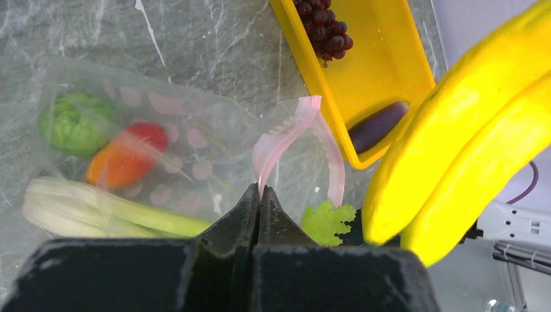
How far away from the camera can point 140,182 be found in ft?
1.161

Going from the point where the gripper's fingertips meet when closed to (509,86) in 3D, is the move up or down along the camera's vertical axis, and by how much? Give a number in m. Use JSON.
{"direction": "up", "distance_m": 0.057}

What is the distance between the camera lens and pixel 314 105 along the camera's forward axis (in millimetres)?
194

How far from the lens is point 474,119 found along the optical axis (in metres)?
0.158

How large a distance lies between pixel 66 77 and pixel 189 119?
6.07 inches

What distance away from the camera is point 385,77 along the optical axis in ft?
1.841

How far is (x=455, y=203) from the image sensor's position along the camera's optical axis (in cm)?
16.5

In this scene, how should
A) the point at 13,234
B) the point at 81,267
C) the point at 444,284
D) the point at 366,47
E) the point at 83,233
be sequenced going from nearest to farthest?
1. the point at 81,267
2. the point at 83,233
3. the point at 13,234
4. the point at 366,47
5. the point at 444,284

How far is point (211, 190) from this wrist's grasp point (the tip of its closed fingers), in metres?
0.280

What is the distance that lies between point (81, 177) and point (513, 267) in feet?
3.366

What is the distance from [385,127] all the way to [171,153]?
36.7 cm

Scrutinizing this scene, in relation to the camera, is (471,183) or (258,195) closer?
(258,195)

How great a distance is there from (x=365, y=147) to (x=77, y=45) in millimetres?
441

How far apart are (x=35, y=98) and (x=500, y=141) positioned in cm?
45.2

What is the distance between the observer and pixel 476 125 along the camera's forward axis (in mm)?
159

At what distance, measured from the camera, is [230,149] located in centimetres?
42.6

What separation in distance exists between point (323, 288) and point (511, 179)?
0.858m

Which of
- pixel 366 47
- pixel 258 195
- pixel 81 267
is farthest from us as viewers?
pixel 366 47

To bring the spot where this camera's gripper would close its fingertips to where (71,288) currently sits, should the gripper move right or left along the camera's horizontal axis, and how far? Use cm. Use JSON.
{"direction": "left", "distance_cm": 1.7}

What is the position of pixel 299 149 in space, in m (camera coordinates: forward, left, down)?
(0.481, -0.042, -0.014)

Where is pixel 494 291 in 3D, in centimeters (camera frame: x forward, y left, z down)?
(72.4, -57.3, 34.9)

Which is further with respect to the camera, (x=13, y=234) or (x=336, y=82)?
(x=336, y=82)

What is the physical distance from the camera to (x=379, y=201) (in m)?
0.166

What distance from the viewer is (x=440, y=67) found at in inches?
25.16

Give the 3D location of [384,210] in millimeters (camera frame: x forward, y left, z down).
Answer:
(166, -65, 31)

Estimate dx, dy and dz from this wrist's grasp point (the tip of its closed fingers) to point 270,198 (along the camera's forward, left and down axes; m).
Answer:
(-0.029, -0.004, 0.000)
